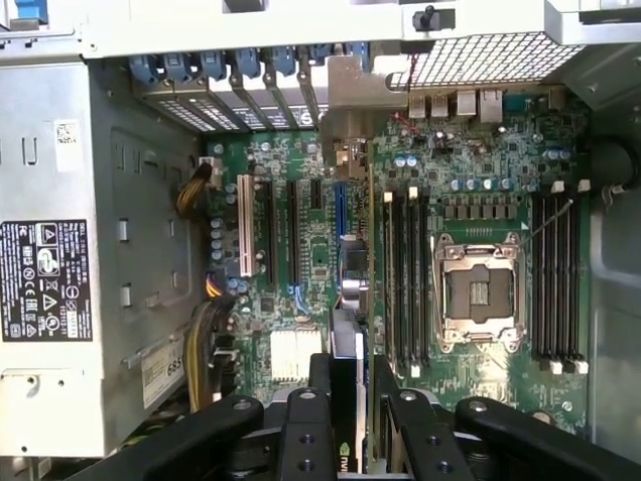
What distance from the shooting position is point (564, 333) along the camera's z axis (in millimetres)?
329

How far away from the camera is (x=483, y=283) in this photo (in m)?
0.335

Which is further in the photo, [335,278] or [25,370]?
[335,278]

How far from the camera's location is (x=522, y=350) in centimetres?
33.5

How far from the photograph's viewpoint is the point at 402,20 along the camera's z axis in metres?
0.186

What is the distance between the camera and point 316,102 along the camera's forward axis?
26.8cm

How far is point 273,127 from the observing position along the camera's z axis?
0.331 meters

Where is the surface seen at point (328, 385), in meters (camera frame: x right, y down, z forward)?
(0.002, 0.045, 0.124)

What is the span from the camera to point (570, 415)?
0.335 meters

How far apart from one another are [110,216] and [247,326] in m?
0.168

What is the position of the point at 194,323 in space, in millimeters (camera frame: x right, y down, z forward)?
(-86, 56, 270)

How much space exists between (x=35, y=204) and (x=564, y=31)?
28.3 cm

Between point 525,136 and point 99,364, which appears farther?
point 525,136

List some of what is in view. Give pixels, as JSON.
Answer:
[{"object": "gpu", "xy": [358, 270]}]

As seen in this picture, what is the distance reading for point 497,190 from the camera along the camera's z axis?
1.083 ft

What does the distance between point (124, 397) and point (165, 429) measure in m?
0.164

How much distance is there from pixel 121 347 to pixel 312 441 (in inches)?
7.07

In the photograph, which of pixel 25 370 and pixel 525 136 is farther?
pixel 525 136
